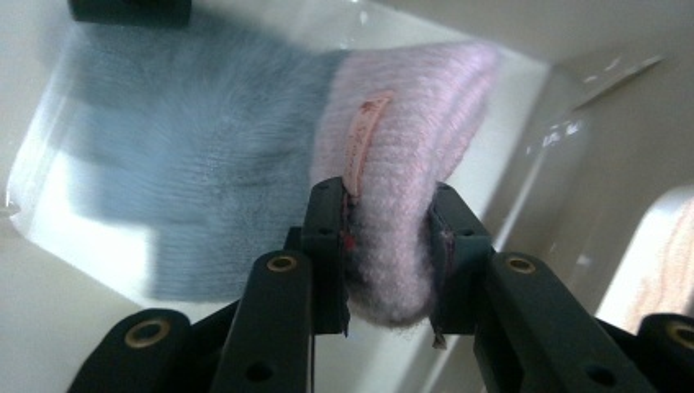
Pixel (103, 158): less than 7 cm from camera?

nope

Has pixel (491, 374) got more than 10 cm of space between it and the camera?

nope

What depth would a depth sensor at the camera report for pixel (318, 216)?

8.5 cm

